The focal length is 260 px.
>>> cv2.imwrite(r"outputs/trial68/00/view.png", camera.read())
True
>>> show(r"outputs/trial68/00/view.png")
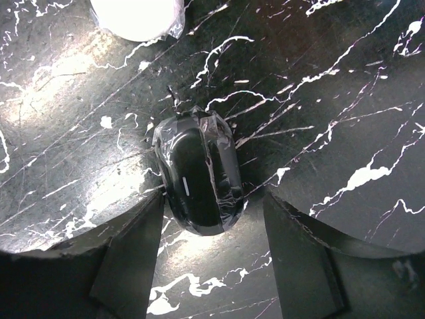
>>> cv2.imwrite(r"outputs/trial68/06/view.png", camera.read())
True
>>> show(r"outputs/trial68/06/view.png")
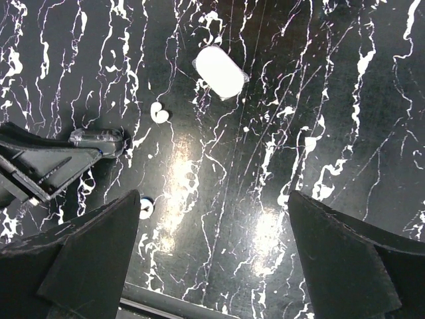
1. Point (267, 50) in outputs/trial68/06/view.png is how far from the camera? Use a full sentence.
Relative to the camera, point (267, 50) in outputs/trial68/06/view.png sits at a depth of 316 millimetres.
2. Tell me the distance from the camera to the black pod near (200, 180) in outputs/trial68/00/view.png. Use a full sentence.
The camera sees the black pod near (200, 180) in outputs/trial68/00/view.png at a depth of 125 millimetres.
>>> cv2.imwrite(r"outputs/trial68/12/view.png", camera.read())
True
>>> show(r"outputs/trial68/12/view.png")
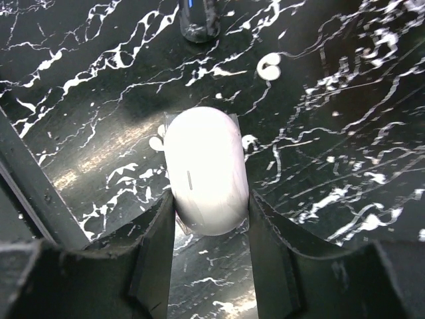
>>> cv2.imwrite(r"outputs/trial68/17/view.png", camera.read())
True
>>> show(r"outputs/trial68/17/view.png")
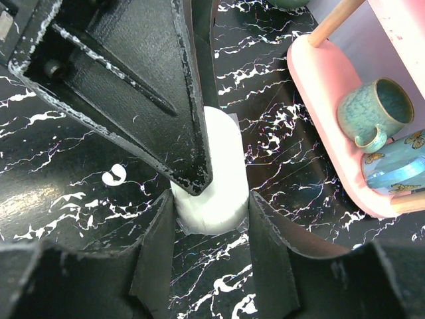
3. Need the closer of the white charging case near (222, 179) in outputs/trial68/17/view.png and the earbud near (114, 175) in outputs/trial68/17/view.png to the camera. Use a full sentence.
Comparing how far the white charging case near (222, 179) in outputs/trial68/17/view.png and the earbud near (114, 175) in outputs/trial68/17/view.png are from the camera, the nearer is the white charging case.
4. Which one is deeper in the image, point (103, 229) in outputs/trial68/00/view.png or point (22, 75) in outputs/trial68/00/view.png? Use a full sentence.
Between point (22, 75) in outputs/trial68/00/view.png and point (103, 229) in outputs/trial68/00/view.png, the more distant from the lens is point (22, 75) in outputs/trial68/00/view.png.
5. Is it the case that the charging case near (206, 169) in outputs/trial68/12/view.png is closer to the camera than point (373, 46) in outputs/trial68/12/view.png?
yes
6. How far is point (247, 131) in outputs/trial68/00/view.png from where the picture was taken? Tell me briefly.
Point (247, 131) in outputs/trial68/00/view.png sits 147 millimetres from the camera.
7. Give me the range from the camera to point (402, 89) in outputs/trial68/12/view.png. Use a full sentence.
Along the camera's viewing axis, point (402, 89) in outputs/trial68/12/view.png is 280 millimetres out.
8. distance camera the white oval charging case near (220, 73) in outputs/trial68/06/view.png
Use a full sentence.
By my estimate, the white oval charging case near (220, 73) in outputs/trial68/06/view.png is 309 millimetres from the camera.
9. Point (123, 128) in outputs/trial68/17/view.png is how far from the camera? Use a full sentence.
The range from the camera to point (123, 128) in outputs/trial68/17/view.png is 111 millimetres.
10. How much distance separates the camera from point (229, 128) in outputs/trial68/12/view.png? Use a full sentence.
Along the camera's viewing axis, point (229, 128) in outputs/trial68/12/view.png is 125 millimetres out.
